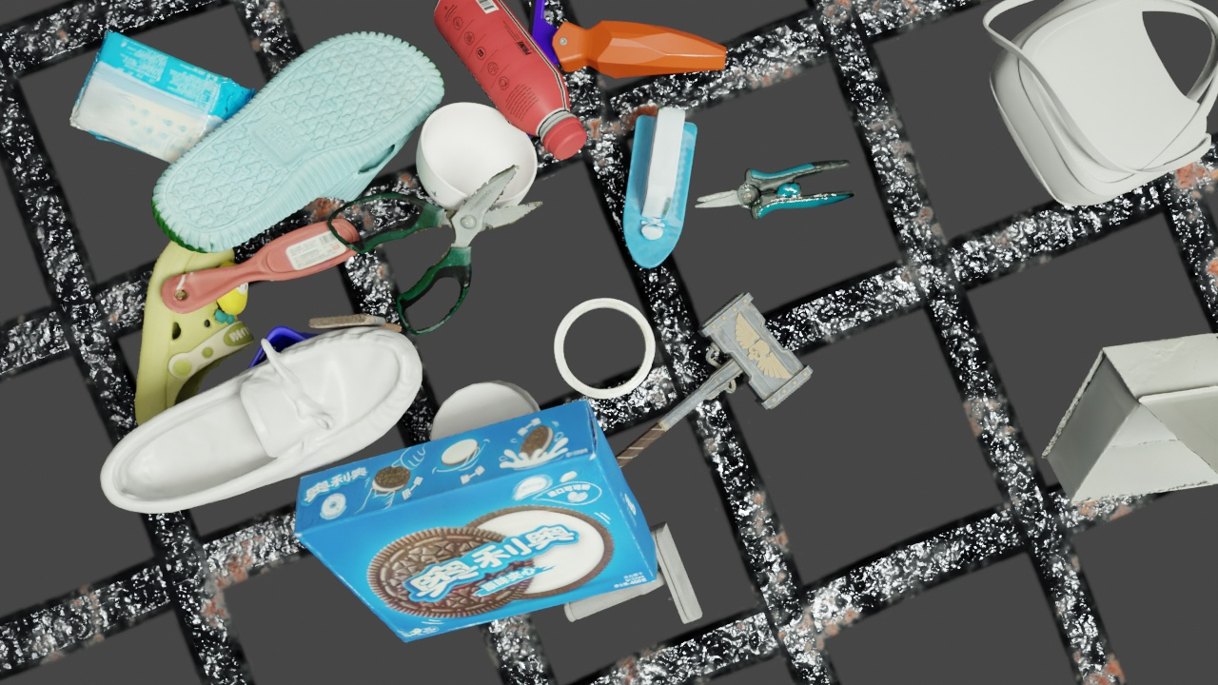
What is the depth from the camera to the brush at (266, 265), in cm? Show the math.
Opposite edges: (161, 300), (358, 234)
Physical span across the line of sight ≈ 17.8 cm
Span in the image = √((358 − 161)² + (300 − 234)²) = 208 px
Focal length ≈ 870 px
Depth = focal length × physical span / span in the image = 870 × 17.8 / 208 = 74.5 cm
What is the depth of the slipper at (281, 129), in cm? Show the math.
Opposite edges: (185, 247), (418, 49)
Physical span across the line of sight ≈ 26.8 cm
Span in the image = √((418 − 185)² + (247 − 49)²) = 306 px
Depth = focal length × physical span / span in the image = 870 × 26.8 / 306 = 76.2 cm
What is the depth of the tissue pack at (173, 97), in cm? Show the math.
Opposite edges: (104, 37), (252, 97)
Physical span across the line of sight ≈ 14.1 cm
Span in the image = √((252 − 104)² + (97 − 37)²) = 160 px
Depth = focal length × physical span / span in the image = 870 × 14.1 / 160 = 76.7 cm
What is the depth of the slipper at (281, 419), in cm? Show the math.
Opposite edges: (101, 467), (421, 360)
Physical span across the line of sight ≈ 25.4 cm
Span in the image = √((421 − 101)² + (467 − 360)²) = 337 px
Depth = focal length × physical span / span in the image = 870 × 25.4 / 337 = 65.6 cm
